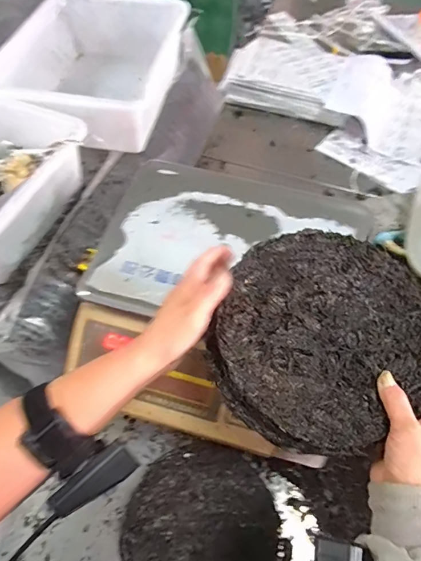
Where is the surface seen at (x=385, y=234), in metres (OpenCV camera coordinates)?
(0.359, -0.094, 0.795)

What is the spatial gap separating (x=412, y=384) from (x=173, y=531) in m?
0.371

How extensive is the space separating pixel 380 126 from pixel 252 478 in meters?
0.899

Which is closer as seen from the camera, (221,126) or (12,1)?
(221,126)

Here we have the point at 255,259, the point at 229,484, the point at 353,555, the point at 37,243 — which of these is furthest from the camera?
the point at 37,243

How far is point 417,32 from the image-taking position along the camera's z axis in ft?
4.158

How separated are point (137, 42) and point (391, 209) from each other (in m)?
0.651

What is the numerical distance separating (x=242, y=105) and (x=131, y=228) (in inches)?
27.69

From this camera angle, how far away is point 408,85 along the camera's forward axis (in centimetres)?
114.8

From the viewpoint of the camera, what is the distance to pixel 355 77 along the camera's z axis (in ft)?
3.393

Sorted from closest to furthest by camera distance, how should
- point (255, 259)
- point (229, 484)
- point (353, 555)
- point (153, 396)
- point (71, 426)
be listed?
1. point (353, 555)
2. point (71, 426)
3. point (255, 259)
4. point (153, 396)
5. point (229, 484)

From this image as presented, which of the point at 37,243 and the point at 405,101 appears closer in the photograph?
the point at 37,243

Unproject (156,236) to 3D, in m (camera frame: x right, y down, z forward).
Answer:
(-0.066, -0.053, 0.497)

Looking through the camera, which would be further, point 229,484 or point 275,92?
point 275,92

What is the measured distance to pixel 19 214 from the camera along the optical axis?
0.524m

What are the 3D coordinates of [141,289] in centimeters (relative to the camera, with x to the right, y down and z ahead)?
(-7.9, 1.1, 45.9)

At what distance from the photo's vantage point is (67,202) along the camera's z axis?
0.640 meters

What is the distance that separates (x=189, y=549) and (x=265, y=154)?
0.819 metres

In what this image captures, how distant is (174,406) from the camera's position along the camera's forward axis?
1.545 ft

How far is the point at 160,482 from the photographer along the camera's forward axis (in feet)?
1.747

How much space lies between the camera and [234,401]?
1.117 feet

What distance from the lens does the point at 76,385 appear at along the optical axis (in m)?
0.320

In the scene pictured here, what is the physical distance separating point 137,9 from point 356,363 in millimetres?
849
